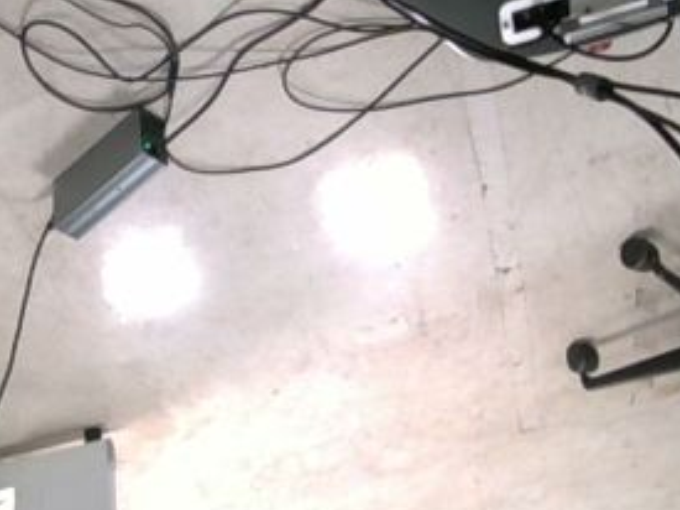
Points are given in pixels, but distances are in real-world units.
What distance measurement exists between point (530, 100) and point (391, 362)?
737 mm

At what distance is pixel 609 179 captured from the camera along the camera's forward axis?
1746 millimetres

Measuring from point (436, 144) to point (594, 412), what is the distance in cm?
112.6

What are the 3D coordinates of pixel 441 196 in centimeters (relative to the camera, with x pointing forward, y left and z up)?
(168.8, -17.2, 10.4)

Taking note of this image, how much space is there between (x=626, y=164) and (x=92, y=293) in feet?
3.164

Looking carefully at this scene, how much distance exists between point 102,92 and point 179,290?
495 mm

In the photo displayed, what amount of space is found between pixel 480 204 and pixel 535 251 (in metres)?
0.209

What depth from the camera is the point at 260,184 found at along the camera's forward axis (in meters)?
1.569

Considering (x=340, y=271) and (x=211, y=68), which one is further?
(x=340, y=271)

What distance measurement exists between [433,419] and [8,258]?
3.682 ft

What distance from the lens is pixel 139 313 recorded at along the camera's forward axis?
177.1 centimetres

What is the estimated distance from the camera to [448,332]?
2038 mm

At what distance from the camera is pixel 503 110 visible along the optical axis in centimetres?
154.9

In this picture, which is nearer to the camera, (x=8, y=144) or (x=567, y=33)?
(x=567, y=33)

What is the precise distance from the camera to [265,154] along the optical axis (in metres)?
1.514

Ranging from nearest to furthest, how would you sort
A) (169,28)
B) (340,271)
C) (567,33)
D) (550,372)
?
(567,33) < (169,28) < (340,271) < (550,372)

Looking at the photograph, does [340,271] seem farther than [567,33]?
Yes

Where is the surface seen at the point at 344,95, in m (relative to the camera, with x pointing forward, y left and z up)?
(1.451, -0.006, 0.243)

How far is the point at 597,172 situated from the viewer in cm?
172.0

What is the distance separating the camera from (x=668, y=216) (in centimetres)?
187.3

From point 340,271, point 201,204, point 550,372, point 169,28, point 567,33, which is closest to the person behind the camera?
point 567,33

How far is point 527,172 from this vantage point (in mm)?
1682

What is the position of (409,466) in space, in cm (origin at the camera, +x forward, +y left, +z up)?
(248.9, -16.4, -51.6)
